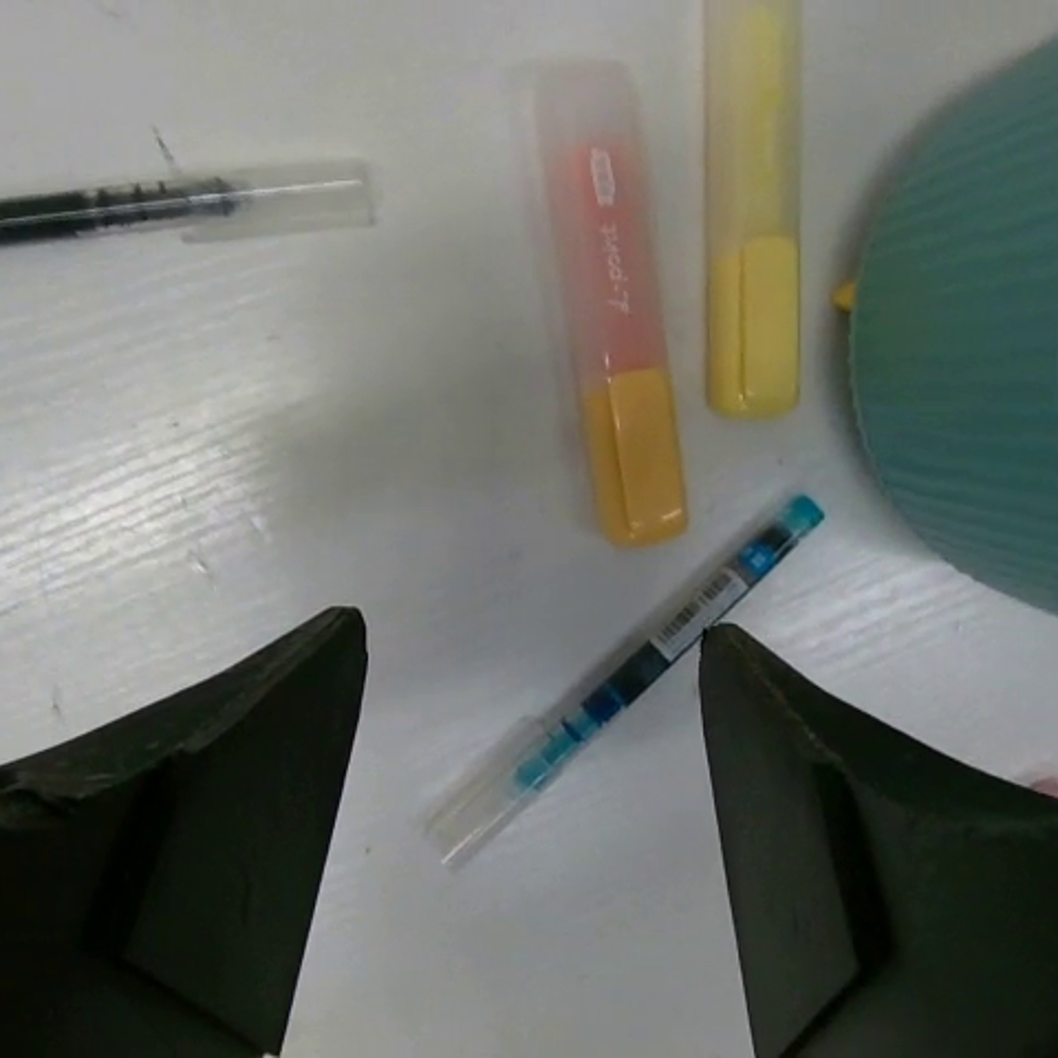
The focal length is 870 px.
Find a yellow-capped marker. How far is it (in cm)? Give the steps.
Location: (754, 358)
Edge pixels: (708, 209), (796, 209)
Apparent size = 796 − 708 = 88 px
True size ≈ 2.2 cm
Depth = focal length × true size / apparent size = 870 × 2.2 / 88 = 21.8 cm
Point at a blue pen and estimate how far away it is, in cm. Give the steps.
Location: (530, 759)
Edge pixels: (439, 846), (804, 497)
Apparent size = √((804 − 439)² + (846 − 497)²) = 505 px
True size ≈ 14.1 cm
Depth = focal length × true size / apparent size = 870 × 14.1 / 505 = 24.3 cm
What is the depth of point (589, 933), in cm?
25.5
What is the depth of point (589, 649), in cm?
24.0
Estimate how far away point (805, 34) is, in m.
0.22
